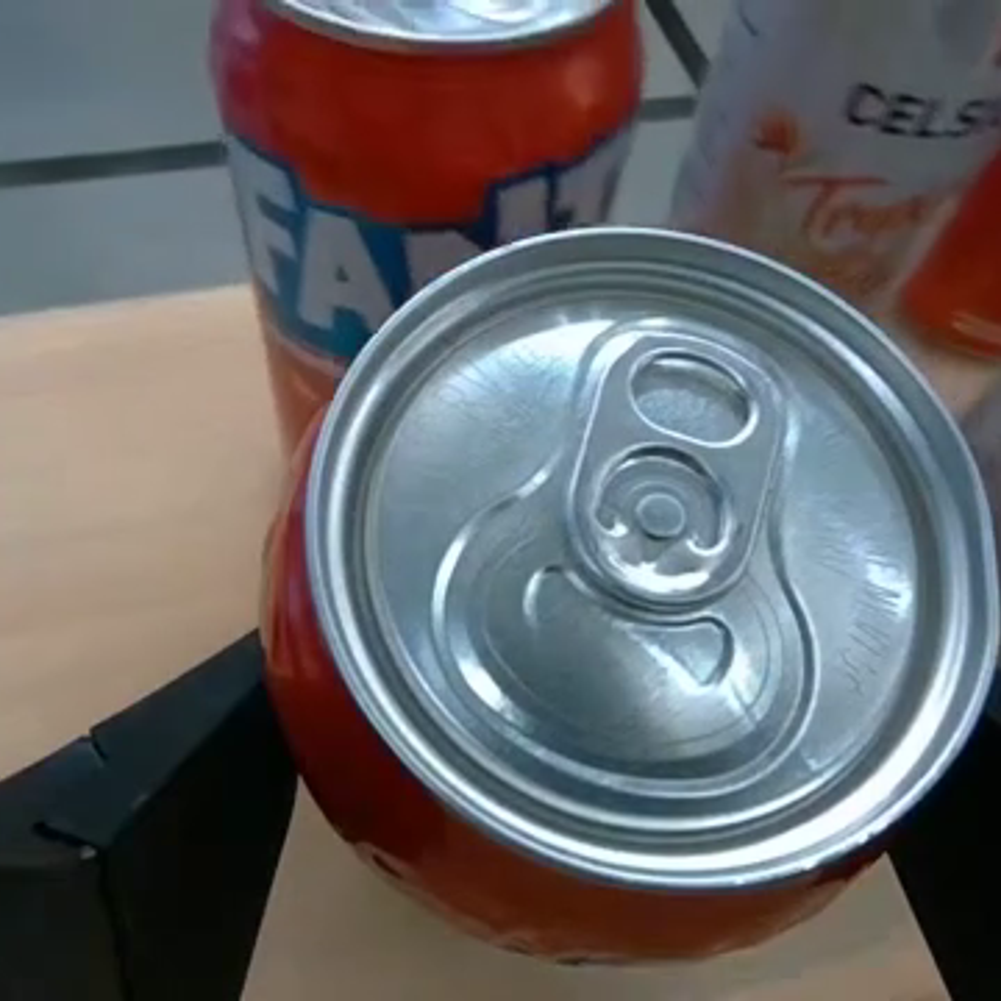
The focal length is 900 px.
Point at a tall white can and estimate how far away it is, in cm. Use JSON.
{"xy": [863, 87], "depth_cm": 14.8}
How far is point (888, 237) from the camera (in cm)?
17.3
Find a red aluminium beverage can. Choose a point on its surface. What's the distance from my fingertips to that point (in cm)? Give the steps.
Where the fingertips would meet: pixel (579, 665), depth ≈ 11.0 cm
Red aluminium beverage can: pixel (424, 115), depth ≈ 11.7 cm
Ahead = object depth - fingertip depth = 11.7 - 11.0 = 0.7 cm
Right of the fingertips ≈ -1.9 cm
Down from the fingertips ≈ -7.0 cm
Straight-line distance = √(ahead² + right² + down²) = √(0.7² + (-1.9)² + (-7.0)²) = 7.3 cm
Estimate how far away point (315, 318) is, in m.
0.15
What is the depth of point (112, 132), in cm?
175.1
